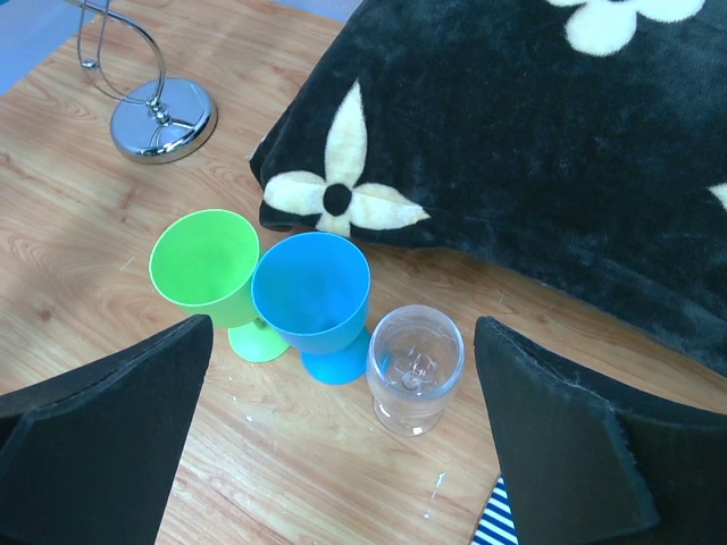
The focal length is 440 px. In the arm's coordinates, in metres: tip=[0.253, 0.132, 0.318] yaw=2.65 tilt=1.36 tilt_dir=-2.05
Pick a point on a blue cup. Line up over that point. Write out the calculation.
Blue cup: at (311, 281)
Going straight down, the gripper lands at: (370, 442)
Offset right in the image ≈ -0.043 m
Offset up in the image ≈ 0.111 m
Image right, in the arm's axes = (cos(yaw), sin(yaw)) = (cos(2.65), sin(2.65)) = (-0.882, 0.472)
Image up, in the arm's axes = (-sin(yaw), cos(yaw)) = (-0.472, -0.882)
Move = offset right * image right + offset up * image up = -0.043 * (-0.882, 0.472) + 0.111 * (-0.472, -0.882) = (-0.014, -0.118) m
Target = tip + move = (0.253, 0.132) + (-0.014, -0.118) = (0.239, 0.014) m
Distance to move = sqrt((-0.014)^2 + (-0.118)^2) = 0.119 m
Lined up to begin with (within 0.02 m)? 0.119 >= 0.02, so no
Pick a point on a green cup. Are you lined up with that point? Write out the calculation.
Green cup: at (206, 256)
Going straight down, the gripper lands at: (370, 442)
Offset right in the image ≈ -0.136 m
Offset up in the image ≈ 0.135 m
Image right, in the arm's axes = (cos(yaw), sin(yaw)) = (cos(2.65), sin(2.65)) = (-0.882, 0.472)
Image up, in the arm's axes = (-sin(yaw), cos(yaw)) = (-0.472, -0.882)
Move = offset right * image right + offset up * image up = -0.136 * (-0.882, 0.472) + 0.135 * (-0.472, -0.882) = (0.056, -0.183) m
Target = tip + move = (0.253, 0.132) + (0.056, -0.183) = (0.309, -0.051) m
Distance to move = sqrt(0.056^2 + (-0.183)^2) = 0.191 m
Lined up (within 0.02 m)? 0.191 >= 0.02, so no
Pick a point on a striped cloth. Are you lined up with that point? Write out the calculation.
Striped cloth: at (495, 528)
Going straight down, the gripper lands at: (370, 442)
Offset right in the image ≈ 0.106 m
Offset up in the image ≈ -0.071 m
Image right, in the arm's axes = (cos(yaw), sin(yaw)) = (cos(2.65), sin(2.65)) = (-0.882, 0.472)
Image up, in the arm's axes = (-sin(yaw), cos(yaw)) = (-0.472, -0.882)
Move = offset right * image right + offset up * image up = 0.106 * (-0.882, 0.472) + (-0.071) * (-0.472, -0.882) = (-0.060, 0.113) m
Target = tip + move = (0.253, 0.132) + (-0.060, 0.113) = (0.193, 0.245) m
Distance to move = sqrt((-0.060)^2 + 0.113^2) = 0.128 m
Lined up (within 0.02 m)? 0.128 >= 0.02, so no
